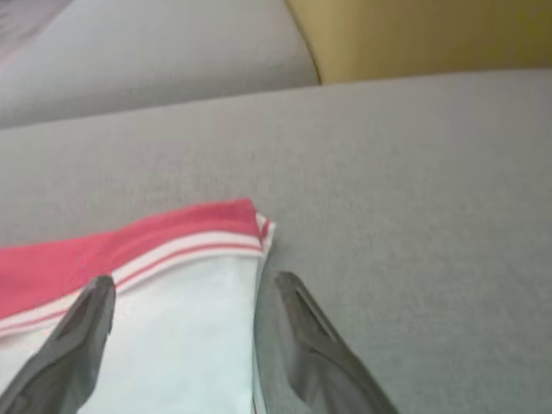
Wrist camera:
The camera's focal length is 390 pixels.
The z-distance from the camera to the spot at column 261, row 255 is 213 millimetres.
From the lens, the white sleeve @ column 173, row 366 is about 170 millimetres away.
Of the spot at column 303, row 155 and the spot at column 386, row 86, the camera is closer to the spot at column 303, row 155.
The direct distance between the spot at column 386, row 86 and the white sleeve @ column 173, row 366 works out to 357 millimetres.
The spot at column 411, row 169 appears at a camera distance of 300 millimetres.
